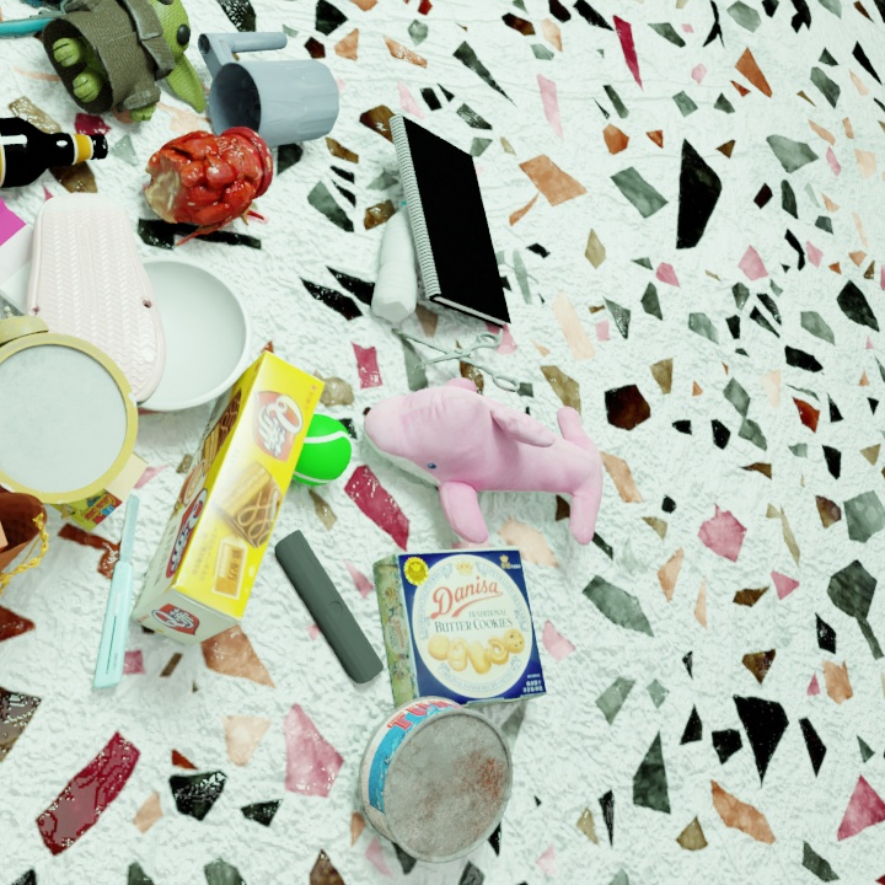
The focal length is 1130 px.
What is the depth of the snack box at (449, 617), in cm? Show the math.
Endpoints: (382, 626), (533, 626)
True size ≈ 14.1 cm
Apparent size = 533 - 382 = 151 px
Depth = focal length * true size / apparent size = 1130 * 14.1 / 151 = 105.5 cm
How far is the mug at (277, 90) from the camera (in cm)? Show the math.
Endpoints: (208, 91), (339, 91)
True size ≈ 12.9 cm
Apparent size = 339 - 208 = 131 px
Depth = focal length * true size / apparent size = 1130 * 12.9 / 131 = 111.3 cm
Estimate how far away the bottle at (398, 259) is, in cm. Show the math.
Endpoints: (405, 207), (388, 323)
True size ≈ 12.0 cm
Apparent size = sqrt((405 - 388)^2 + (323 - 207)^2) = 117 px
Depth = focal length * true size / apparent size = 1130 * 12.0 / 117 = 115.9 cm
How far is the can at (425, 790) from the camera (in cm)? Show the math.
Endpoints: (435, 696), (435, 862)
True size ≈ 14.1 cm
Apparent size = 862 - 696 = 166 px
Depth = focal length * true size / apparent size = 1130 * 14.1 / 166 = 96.0 cm
